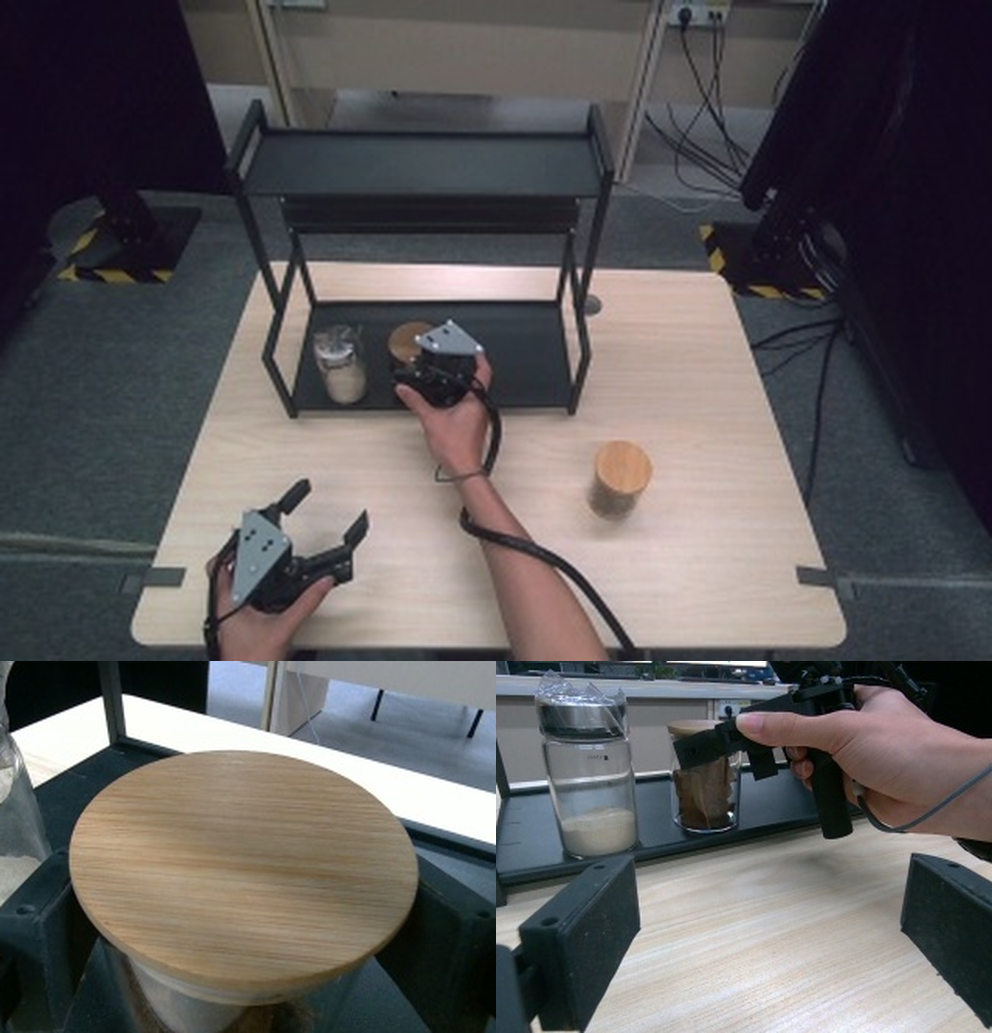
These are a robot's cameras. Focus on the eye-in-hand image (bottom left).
- Estimate depth: the wooden lid seen at (x=245, y=859). No need to be exact.
- Around 8 cm
- Is point (x=398, y=966) at less than 20 cm from the camera? Reply YES or NO.
- YES
- What's farther from the viewpoint: point (x=472, y=797) or point (x=472, y=713)?
- Point (x=472, y=713)
- Is point (x=88, y=875) at a shallower depth than point (x=389, y=789)? Reply YES or NO.
- YES
- Point (x=209, y=933) is how far from the camera? No need to be exact.
- Around 6 cm
- distance from point (x=209, y=933) to the wooden lid seen at (x=245, y=859)? No need to be exact.
- Around 2 cm
- What's the distance between point (x=389, y=789) and point (x=88, y=875)? No need to be exact.
- Around 27 cm
- what depth is point (x=42, y=742) at
No need to be exact.
- Around 31 cm
